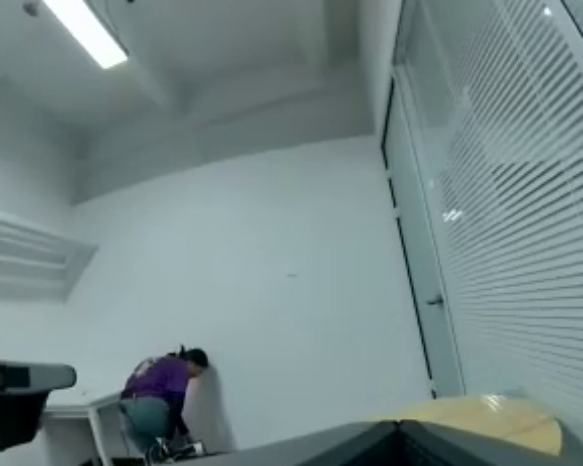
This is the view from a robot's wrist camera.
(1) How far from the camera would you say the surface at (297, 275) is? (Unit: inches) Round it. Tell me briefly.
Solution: Seen from the camera, the surface at (297, 275) lies at a depth of 94 inches.
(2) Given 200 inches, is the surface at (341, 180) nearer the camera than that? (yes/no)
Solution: Yes
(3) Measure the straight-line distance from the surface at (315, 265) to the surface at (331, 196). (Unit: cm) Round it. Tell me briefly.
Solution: The distance from the surface at (315, 265) to the surface at (331, 196) is 56 centimetres.
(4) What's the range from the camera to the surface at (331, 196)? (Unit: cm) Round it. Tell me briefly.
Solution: The surface at (331, 196) has a depth from the camera of 246 centimetres.
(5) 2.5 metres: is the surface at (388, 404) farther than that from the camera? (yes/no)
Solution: No
